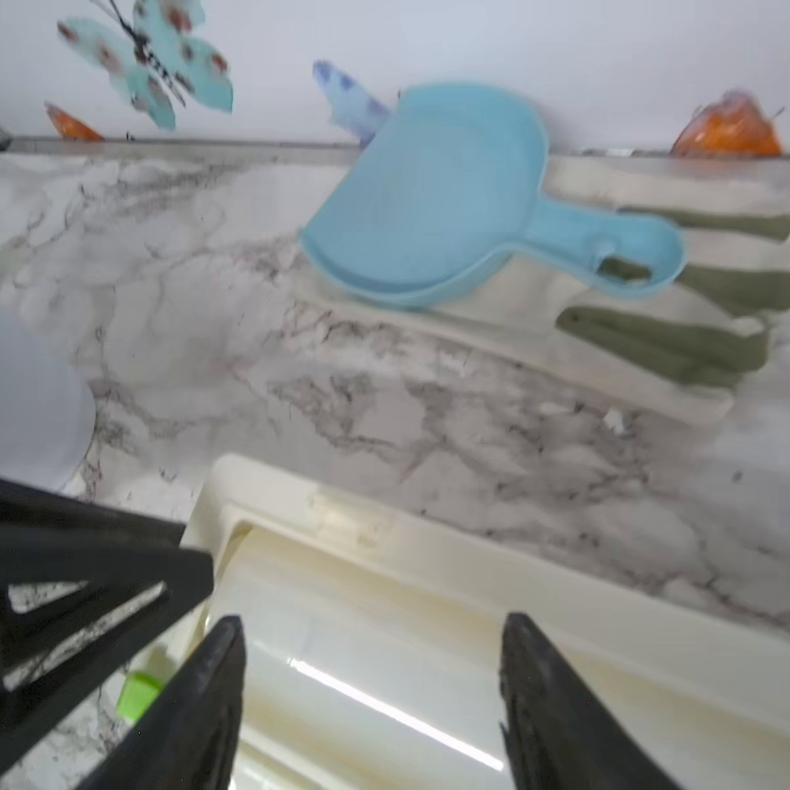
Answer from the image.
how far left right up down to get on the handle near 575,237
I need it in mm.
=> right 103 and up 55
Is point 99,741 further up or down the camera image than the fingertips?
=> down
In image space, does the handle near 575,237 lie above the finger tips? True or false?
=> true
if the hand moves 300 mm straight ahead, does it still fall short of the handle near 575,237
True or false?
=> false
